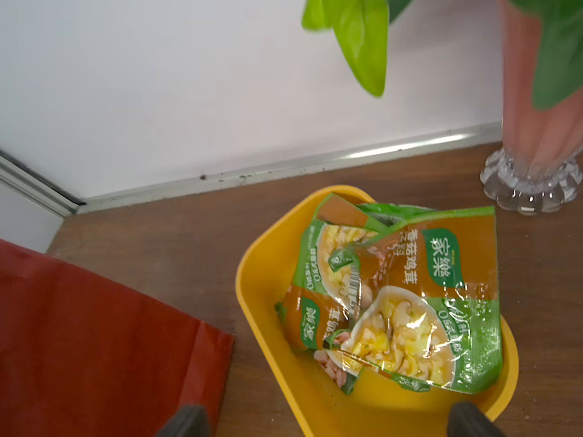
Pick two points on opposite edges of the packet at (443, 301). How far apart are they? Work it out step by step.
Real span ≈ 11.4 cm
Edge pixels: (346, 307), (498, 299)
Apparent span = √((498 − 346)² + (307 − 299)²) = 152 px
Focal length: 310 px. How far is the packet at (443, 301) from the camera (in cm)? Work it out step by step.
Distance from the camera = focal length × real span ÷ apparent span = 310 × 11.4 ÷ 152 = 23.2 cm
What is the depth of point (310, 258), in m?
0.296
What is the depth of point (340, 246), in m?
0.283
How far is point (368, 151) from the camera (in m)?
0.445
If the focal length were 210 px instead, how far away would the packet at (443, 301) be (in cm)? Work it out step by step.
Distance from the camera = focal length × real span ÷ apparent span = 210 × 11.4 ÷ 152 = 15.8 cm
